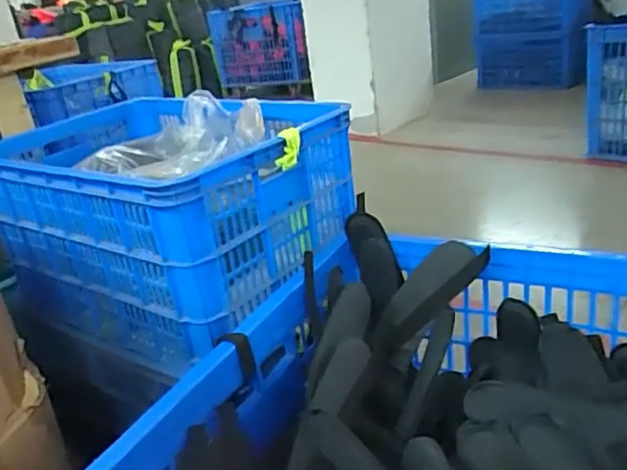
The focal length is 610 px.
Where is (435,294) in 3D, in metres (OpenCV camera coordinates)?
(0.180, 0.088, 0.893)

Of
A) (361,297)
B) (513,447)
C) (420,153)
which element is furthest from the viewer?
(420,153)

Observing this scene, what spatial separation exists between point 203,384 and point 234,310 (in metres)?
0.176

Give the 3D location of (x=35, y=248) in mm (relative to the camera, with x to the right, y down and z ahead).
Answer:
(-474, 24, 1040)

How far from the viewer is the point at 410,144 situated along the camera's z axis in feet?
8.713

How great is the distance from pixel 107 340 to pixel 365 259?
445 millimetres

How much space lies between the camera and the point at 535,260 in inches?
33.27

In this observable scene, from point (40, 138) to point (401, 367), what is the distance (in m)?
0.813

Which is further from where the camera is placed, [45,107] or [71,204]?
[45,107]

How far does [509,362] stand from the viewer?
2.904ft

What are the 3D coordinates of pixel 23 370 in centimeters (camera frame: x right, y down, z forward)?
(-37.7, 17.6, 79.2)

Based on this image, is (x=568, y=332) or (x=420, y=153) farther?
(x=420, y=153)

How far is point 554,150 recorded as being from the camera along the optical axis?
2341mm

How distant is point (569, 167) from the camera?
2232mm

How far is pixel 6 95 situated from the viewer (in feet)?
3.860

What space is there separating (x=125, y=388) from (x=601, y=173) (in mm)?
1816

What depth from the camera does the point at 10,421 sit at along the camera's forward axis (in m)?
0.700

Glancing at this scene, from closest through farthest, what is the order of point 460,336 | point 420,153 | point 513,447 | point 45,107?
point 513,447
point 460,336
point 45,107
point 420,153

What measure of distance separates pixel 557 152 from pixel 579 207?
0.302 metres

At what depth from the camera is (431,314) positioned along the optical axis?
2.932 feet

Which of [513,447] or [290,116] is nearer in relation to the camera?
[513,447]

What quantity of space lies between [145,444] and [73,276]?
44.5 cm

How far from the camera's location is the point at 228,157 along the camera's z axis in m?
0.808
